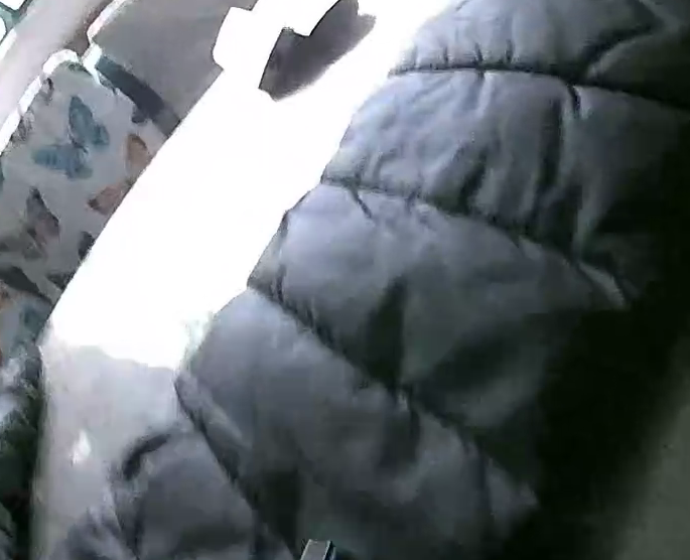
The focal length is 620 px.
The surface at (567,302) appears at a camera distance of 12.1 centimetres.
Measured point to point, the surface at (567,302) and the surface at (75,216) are 218.6 centimetres apart.
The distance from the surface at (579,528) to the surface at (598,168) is 8.1 centimetres.
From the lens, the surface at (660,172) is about 12.9 centimetres away.
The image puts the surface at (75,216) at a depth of 205.2 centimetres.
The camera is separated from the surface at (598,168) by 13.2 centimetres.
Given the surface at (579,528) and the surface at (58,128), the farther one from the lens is the surface at (58,128).
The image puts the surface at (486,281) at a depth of 13.0 centimetres.
